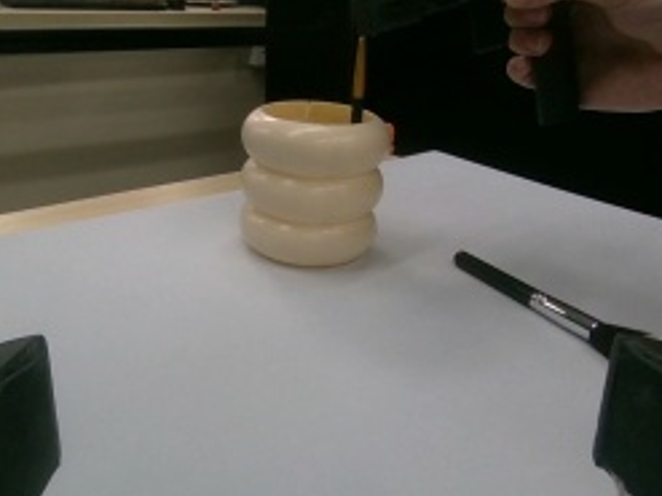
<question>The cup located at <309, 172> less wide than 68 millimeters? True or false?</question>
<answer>false</answer>
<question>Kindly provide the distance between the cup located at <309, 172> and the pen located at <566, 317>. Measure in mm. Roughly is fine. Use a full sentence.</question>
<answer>Taking depth into account, the cup located at <309, 172> and the pen located at <566, 317> are 185 millimeters apart.</answer>
